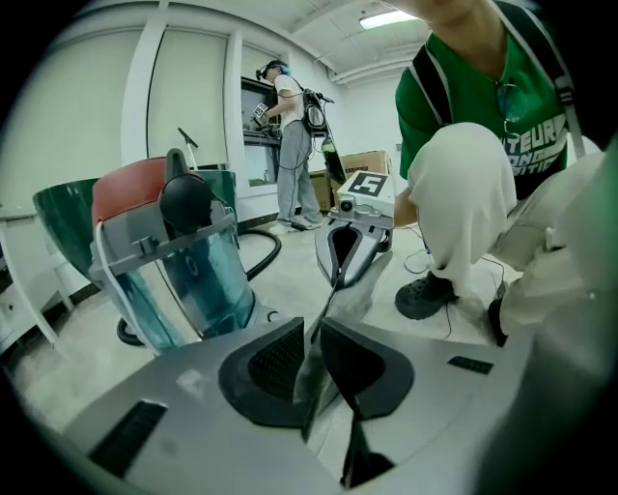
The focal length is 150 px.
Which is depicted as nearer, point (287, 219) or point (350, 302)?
point (350, 302)

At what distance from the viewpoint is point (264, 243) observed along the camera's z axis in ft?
3.494

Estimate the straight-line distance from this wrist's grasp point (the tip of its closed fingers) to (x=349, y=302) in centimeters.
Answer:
4.0

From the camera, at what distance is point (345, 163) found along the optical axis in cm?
137.1

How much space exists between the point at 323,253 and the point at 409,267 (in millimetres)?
596

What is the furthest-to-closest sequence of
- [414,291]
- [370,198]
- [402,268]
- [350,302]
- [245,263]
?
[245,263], [402,268], [414,291], [370,198], [350,302]

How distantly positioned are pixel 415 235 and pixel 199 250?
1.180 m

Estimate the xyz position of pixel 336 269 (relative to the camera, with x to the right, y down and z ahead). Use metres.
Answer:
(0.026, 0.025, 0.162)

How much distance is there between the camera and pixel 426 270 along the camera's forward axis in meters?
0.548

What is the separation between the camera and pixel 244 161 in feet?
4.622

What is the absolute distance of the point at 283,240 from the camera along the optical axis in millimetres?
1076

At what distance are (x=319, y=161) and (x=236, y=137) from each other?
1047 millimetres

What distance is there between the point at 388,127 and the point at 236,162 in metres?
2.696

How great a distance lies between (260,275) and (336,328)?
2.076ft

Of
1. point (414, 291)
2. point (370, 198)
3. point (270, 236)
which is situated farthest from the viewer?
point (270, 236)

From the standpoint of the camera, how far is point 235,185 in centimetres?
89.1

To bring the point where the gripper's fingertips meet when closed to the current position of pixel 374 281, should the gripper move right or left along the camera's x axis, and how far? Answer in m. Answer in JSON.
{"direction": "right", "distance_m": 0.060}

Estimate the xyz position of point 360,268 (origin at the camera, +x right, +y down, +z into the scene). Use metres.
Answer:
(0.054, 0.024, 0.160)

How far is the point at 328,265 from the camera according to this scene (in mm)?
167

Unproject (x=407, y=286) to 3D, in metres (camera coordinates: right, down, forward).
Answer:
(0.305, 0.130, 0.419)

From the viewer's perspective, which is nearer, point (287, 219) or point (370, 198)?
point (370, 198)

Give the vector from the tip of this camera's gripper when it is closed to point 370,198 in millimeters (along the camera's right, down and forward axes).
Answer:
(74, -122, 86)

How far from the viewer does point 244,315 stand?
27.8cm

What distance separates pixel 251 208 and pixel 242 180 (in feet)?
1.010

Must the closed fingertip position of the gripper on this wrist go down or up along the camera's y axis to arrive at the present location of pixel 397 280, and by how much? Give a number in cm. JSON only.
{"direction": "down", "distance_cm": 8.0}

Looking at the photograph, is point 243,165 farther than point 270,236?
Yes

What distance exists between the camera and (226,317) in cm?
23.0
